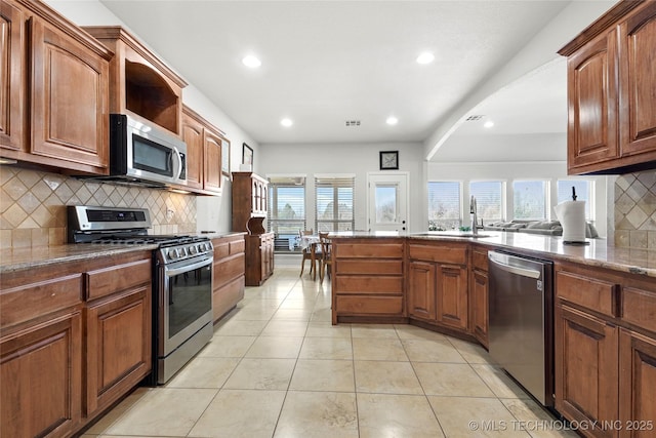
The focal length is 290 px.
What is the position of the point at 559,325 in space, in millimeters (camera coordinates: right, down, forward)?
(1224, 564, 1561)

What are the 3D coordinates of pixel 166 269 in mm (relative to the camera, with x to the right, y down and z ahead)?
(-1069, 333, 1951)

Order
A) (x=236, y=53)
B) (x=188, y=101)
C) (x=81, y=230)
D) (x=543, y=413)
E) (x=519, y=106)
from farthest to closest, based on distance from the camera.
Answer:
(x=519, y=106), (x=188, y=101), (x=236, y=53), (x=81, y=230), (x=543, y=413)

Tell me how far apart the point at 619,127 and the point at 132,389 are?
324cm

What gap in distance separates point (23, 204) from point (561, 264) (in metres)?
3.03

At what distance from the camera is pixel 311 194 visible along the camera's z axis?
6.86m

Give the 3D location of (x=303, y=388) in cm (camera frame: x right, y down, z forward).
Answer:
(-16, 109, 190)

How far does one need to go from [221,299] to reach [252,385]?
126 cm

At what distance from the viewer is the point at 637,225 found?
77.0 inches

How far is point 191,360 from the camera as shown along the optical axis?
89.9 inches

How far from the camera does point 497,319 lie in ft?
6.91

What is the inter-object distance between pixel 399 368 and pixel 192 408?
4.53ft

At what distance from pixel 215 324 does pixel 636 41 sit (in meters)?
3.66

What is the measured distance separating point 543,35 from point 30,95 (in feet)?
12.3

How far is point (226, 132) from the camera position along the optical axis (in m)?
4.89

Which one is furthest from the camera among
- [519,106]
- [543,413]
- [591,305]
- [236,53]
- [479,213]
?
[479,213]

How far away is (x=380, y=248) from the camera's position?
306cm

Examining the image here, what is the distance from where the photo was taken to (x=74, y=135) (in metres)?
1.71

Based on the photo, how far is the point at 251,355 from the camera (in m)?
2.38

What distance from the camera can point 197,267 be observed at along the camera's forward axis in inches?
91.2

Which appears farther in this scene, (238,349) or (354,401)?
(238,349)

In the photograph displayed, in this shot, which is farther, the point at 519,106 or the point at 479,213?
the point at 479,213

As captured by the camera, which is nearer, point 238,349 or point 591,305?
point 591,305
